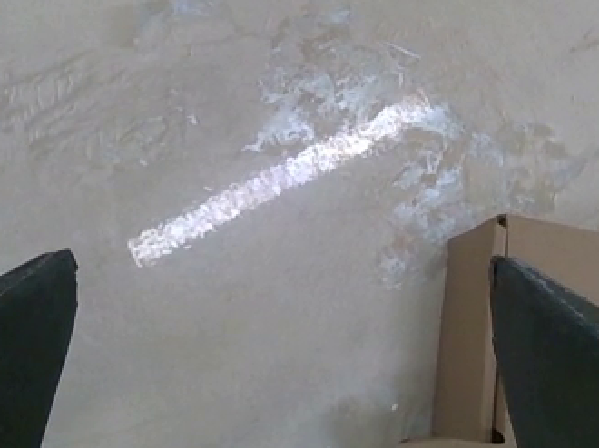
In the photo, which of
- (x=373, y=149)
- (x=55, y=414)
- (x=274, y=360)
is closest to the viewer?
(x=55, y=414)

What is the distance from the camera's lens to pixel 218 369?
1.040 feet

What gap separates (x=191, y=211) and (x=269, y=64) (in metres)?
0.082

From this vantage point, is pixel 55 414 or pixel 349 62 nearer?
pixel 55 414

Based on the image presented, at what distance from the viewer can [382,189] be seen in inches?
13.54

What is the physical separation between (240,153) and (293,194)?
0.104 feet

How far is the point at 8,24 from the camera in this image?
1.054 feet

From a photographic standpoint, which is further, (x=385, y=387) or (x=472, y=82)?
(x=472, y=82)

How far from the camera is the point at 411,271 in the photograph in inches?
13.40

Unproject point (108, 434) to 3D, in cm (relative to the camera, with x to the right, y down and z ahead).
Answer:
(-7.9, 8.7, 30.5)

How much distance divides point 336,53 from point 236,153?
0.073 m

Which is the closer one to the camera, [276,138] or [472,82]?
[276,138]

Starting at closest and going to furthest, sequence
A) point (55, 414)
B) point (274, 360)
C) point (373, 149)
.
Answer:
point (55, 414) → point (274, 360) → point (373, 149)

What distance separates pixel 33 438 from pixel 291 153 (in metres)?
0.223

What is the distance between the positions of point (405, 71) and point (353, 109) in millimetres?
36

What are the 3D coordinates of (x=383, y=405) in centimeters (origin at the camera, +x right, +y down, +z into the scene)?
(3.8, 8.1, 32.8)

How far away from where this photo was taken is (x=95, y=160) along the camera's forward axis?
32.0cm

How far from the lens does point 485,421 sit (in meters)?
0.279

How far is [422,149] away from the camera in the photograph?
351 mm

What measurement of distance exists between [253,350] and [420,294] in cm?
8.3

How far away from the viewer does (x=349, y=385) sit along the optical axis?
12.87 inches

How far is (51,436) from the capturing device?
30.1 cm

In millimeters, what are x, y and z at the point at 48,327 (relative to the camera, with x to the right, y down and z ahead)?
(-47, 19, 136)
